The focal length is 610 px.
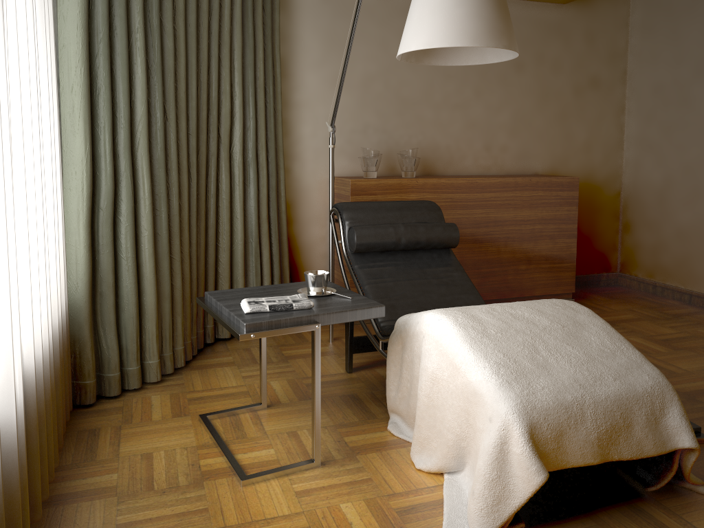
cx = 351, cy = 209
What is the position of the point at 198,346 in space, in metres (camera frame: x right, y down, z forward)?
(-0.81, 0.73, 3.20)

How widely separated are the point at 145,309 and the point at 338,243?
3.25ft

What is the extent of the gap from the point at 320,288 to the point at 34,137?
1082 mm

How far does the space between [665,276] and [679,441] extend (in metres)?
3.05

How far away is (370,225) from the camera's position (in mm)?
2940

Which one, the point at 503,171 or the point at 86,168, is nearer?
the point at 86,168

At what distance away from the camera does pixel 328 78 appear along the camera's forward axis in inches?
157

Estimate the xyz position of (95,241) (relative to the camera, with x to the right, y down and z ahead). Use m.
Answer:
(-1.07, 0.13, 2.53)

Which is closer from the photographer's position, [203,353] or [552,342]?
[552,342]

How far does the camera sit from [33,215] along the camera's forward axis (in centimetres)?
170

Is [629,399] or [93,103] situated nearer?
[629,399]

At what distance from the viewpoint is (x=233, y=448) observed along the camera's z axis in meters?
2.17

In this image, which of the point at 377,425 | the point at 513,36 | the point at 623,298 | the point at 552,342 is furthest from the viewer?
the point at 623,298

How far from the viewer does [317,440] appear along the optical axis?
204 centimetres

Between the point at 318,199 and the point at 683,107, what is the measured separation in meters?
2.67

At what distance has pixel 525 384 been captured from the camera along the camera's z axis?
175 centimetres

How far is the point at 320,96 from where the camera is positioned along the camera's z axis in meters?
3.99

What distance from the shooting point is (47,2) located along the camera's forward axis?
206cm

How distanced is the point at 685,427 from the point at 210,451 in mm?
1542

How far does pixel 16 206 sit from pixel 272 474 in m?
1.13

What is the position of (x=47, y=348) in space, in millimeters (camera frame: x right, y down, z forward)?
(-923, 421, 1843)

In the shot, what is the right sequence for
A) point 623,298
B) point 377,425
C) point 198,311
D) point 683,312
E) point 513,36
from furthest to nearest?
1. point 623,298
2. point 683,312
3. point 198,311
4. point 377,425
5. point 513,36

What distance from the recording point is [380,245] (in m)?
2.92
